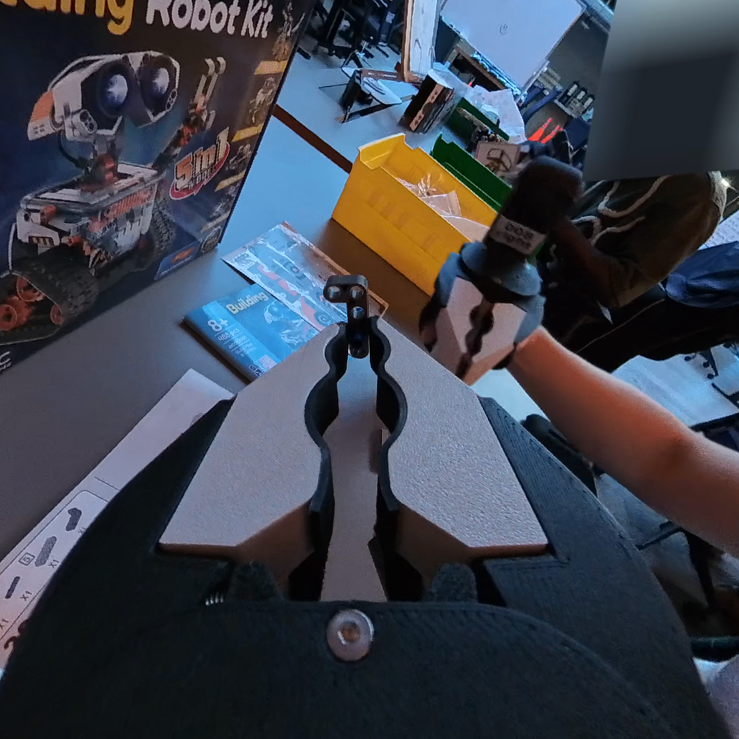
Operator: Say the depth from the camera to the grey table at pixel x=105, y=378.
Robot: About 261 mm
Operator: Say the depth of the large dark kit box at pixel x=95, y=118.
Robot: About 167 mm
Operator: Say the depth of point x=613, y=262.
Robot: About 1067 mm
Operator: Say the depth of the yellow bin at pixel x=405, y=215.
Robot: About 518 mm
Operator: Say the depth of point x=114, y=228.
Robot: About 226 mm
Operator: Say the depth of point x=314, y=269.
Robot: About 461 mm
